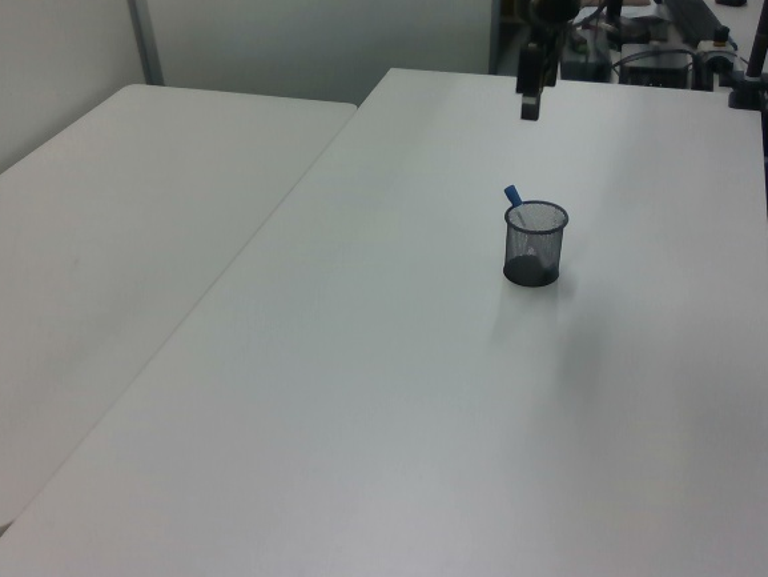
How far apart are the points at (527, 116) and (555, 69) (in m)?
0.101
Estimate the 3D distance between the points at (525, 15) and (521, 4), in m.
0.013
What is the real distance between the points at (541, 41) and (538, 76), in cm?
4.3
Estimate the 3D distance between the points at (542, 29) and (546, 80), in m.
0.132
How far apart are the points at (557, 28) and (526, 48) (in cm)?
8.0
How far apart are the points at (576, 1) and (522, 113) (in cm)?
13.9
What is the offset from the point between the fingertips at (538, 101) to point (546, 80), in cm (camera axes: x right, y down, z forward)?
1.6, -3.3, 2.5
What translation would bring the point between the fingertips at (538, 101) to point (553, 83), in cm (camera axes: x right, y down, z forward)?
2.5, -3.0, 2.3
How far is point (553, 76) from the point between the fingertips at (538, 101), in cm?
4.7
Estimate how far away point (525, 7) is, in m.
0.931
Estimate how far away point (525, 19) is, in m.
0.939
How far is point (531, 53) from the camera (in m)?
0.925
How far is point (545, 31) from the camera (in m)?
0.935
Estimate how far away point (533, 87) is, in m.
0.945
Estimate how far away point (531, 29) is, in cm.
94.0
